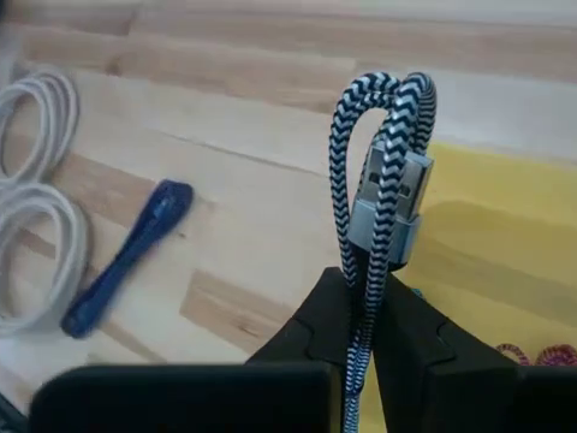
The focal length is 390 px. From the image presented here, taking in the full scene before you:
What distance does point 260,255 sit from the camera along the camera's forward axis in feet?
0.961

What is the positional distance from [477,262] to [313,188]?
119 mm

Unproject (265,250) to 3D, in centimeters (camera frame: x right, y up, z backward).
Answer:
(-1.7, -2.5, -29.1)

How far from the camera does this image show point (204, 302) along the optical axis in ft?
1.029

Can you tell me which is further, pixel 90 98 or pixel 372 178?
pixel 90 98

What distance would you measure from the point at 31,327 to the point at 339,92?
1.263 feet

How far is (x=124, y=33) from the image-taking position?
0.392 metres

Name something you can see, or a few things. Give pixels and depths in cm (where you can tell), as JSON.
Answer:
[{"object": "black-and-white braided USB cable", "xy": [380, 181]}, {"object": "yellow bin wall", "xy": [561, 251], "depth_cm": 19.9}]

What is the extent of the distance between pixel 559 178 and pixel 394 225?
180 millimetres

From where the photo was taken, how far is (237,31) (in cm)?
32.4

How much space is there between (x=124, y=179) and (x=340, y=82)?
0.219m

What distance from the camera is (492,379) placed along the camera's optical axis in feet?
0.127

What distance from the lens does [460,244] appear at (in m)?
0.225

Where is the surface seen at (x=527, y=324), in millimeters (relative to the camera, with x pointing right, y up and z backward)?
(131, -59, -203)

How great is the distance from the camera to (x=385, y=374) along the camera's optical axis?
78mm

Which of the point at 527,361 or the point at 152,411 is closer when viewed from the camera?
the point at 152,411

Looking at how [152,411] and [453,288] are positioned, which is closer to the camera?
[152,411]

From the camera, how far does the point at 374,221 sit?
0.256 feet
